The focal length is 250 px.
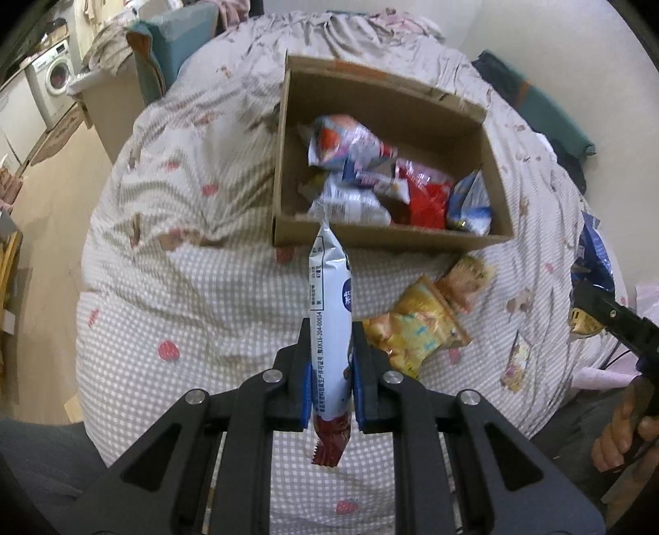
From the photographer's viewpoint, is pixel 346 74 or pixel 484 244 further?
pixel 346 74

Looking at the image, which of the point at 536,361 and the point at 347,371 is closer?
the point at 347,371

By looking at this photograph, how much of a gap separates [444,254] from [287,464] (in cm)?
30.1

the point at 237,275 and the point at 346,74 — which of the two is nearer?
the point at 237,275

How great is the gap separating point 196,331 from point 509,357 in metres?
0.374

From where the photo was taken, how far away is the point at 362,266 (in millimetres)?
276

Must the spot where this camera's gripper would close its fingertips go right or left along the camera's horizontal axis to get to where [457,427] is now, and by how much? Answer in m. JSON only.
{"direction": "right", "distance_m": 0.038}

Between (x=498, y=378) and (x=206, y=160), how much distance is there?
0.486m

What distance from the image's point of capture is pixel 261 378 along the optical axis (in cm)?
7.6

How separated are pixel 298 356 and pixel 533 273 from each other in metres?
0.422

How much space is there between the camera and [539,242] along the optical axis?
0.357 m

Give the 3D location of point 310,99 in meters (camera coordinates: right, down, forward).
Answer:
(-0.025, -0.200, 0.263)

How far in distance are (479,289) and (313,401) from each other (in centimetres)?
26.5

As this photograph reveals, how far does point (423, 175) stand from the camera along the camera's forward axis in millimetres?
340

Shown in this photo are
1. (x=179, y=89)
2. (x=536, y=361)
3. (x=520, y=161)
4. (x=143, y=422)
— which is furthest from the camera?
(x=520, y=161)

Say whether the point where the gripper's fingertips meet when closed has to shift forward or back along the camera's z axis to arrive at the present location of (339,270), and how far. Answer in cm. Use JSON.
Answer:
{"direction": "back", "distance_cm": 3.8}

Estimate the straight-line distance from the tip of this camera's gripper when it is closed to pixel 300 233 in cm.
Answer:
11.9

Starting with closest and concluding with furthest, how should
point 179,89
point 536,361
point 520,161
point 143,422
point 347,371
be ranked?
point 347,371 < point 143,422 < point 536,361 < point 179,89 < point 520,161

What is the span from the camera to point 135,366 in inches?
6.70

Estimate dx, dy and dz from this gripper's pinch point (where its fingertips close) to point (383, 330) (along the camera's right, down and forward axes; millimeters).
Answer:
(50, 29, 102)

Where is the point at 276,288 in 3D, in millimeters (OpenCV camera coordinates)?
(-52, 24, 236)

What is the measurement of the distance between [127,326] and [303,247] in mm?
207

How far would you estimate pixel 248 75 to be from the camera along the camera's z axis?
1.363 feet

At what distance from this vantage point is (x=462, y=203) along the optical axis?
0.902 ft

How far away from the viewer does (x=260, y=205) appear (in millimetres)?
290

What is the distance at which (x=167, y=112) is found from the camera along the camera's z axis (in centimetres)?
33.0

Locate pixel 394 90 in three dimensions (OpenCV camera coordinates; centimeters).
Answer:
(7.6, -20.9, 24.8)
